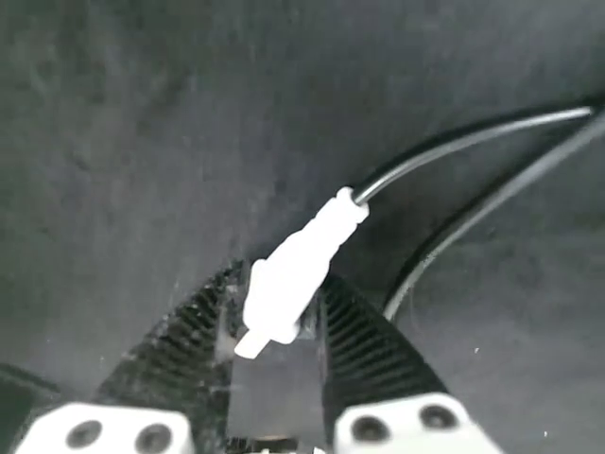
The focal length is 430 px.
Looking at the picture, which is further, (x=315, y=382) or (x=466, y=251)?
(x=315, y=382)

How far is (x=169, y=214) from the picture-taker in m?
0.113

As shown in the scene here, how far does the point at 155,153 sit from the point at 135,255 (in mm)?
40

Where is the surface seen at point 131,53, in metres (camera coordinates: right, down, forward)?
(-0.032, -0.032, 0.083)

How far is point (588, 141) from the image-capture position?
8.6 centimetres

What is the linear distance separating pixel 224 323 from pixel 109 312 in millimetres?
68

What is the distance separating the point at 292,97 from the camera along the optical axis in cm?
8.6

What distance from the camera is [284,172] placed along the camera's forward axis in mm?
99

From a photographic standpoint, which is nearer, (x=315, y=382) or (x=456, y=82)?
(x=456, y=82)

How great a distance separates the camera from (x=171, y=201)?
0.109m

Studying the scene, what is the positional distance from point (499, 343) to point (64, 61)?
141 mm

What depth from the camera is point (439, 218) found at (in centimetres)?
10.4

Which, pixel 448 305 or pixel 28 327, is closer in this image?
pixel 448 305

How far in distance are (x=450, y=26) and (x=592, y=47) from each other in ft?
0.082

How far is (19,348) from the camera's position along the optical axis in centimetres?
17.5

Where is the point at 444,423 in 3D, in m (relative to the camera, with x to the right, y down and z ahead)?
(0.026, 0.036, 0.077)

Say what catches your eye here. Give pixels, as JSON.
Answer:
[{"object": "slim white plug", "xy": [292, 267]}]

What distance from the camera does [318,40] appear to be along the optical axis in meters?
0.078
